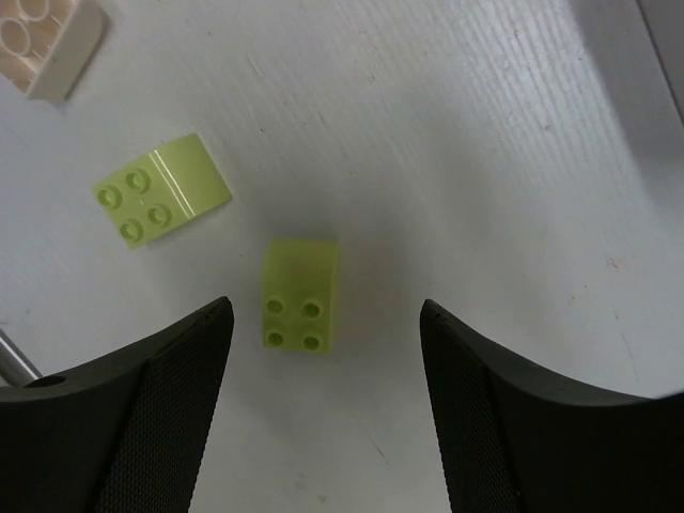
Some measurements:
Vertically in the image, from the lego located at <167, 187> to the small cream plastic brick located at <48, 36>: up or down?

up

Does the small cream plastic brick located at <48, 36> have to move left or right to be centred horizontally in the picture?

right

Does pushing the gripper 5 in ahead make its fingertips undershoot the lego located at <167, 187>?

no

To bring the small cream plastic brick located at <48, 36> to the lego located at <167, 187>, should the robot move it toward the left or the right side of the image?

right

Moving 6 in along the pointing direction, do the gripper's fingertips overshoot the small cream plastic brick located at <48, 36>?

yes

